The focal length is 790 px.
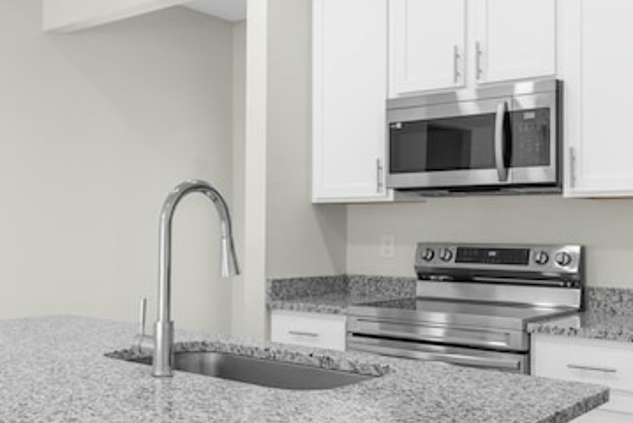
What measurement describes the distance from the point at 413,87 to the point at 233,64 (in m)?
2.55

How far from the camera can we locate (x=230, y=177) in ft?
18.5

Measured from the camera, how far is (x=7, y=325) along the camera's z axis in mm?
2305

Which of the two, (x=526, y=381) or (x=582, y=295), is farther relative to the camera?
(x=582, y=295)

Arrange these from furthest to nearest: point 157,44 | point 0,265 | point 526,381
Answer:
1. point 157,44
2. point 0,265
3. point 526,381

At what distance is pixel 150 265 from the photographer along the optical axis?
201 inches

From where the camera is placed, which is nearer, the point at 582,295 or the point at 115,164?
the point at 582,295

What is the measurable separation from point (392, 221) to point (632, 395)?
5.13 ft

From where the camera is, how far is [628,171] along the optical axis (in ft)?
9.48

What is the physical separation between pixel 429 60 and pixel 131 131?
232 cm

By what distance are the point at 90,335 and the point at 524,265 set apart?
77.3 inches

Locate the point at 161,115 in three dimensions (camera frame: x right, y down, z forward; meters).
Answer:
(-1.02, -0.63, 5.19)

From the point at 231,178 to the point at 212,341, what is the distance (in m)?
3.63

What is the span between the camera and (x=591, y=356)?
8.82 ft

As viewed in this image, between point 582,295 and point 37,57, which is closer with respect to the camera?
point 582,295

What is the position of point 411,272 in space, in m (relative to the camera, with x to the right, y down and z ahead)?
(0.45, 0.29, 3.83)

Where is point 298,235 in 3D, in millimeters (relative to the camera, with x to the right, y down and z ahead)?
(-86, 115, 3782)

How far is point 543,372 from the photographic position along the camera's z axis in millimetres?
2760

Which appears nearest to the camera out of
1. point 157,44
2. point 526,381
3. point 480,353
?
point 526,381

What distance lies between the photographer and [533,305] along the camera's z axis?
3346 mm

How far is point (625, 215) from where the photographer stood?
324 centimetres

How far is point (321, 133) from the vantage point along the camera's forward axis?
12.2 ft

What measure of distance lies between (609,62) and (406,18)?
2.86ft
